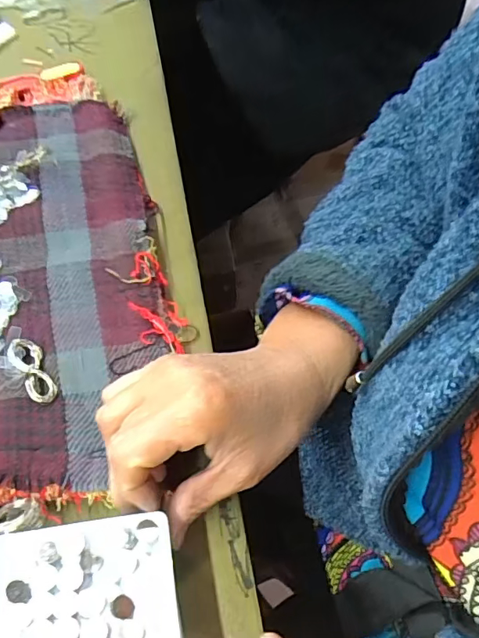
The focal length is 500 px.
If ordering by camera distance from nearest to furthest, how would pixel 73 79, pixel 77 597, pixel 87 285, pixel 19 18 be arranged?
pixel 77 597 → pixel 87 285 → pixel 73 79 → pixel 19 18

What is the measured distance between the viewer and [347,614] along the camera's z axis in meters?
0.31

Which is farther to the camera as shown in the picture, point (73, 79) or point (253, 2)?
point (253, 2)

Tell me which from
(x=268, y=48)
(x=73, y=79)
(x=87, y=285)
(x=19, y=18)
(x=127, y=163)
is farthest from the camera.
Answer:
(x=268, y=48)

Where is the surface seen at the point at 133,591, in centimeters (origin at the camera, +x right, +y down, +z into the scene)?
(-4.9, 12.6, 20.6)

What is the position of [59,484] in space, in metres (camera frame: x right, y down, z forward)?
(-0.095, 0.087, 0.241)

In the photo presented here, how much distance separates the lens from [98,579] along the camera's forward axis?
20.6 cm

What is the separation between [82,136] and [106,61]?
0.383ft

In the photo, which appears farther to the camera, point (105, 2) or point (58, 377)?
point (105, 2)

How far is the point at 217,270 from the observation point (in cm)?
115.7

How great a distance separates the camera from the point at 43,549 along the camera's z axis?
0.21 metres

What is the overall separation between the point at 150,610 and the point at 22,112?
1.263ft

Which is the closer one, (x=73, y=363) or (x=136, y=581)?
(x=136, y=581)

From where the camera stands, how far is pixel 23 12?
53.9cm

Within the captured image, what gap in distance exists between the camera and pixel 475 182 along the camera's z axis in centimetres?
24.7

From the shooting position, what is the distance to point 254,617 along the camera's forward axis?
0.23 metres

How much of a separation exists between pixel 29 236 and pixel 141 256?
0.08 meters

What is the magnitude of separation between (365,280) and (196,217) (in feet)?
1.98

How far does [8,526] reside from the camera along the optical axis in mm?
223

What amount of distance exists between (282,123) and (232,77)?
9.7cm

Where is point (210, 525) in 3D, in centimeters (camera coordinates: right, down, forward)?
(-1.6, 11.2, 25.1)

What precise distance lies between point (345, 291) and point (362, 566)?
176 millimetres

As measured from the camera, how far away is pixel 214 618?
0.23 metres
